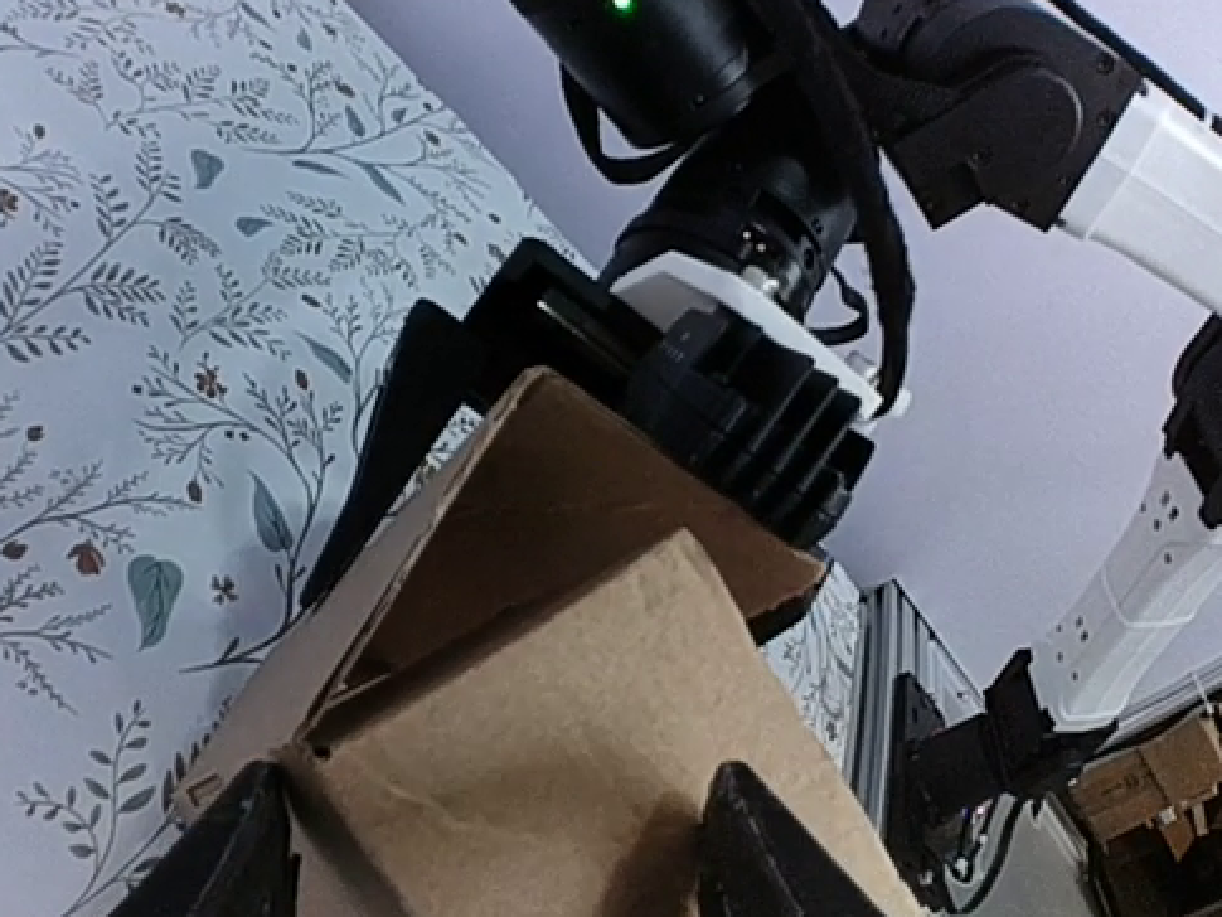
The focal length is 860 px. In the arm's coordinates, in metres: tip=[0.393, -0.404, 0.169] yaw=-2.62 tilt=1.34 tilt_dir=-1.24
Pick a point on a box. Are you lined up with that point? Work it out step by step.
Box: pixel (497, 721)
Going straight down, the gripper lands at: (497, 811)
Gap right in the image ≈ -0.008 m
Gap up in the image ≈ 0.007 m
Image right, in the arm's axes = (cos(yaw), sin(yaw)) = (cos(-2.62), sin(-2.62)) = (-0.867, -0.498)
Image up, in the arm's axes = (-sin(yaw), cos(yaw)) = (0.498, -0.867)
Move = gap right · image right + gap up · image up = -0.008 · (-0.867, -0.498) + 0.007 · (0.498, -0.867) = (0.010, -0.002) m
Target = tip + move = (0.393, -0.404) + (0.010, -0.002) = (0.403, -0.406) m
Distance to move = √(0.010² + (-0.002)²) = 0.010 m
Lined up (within 0.02 m)? 0.010 < 0.02, so yes
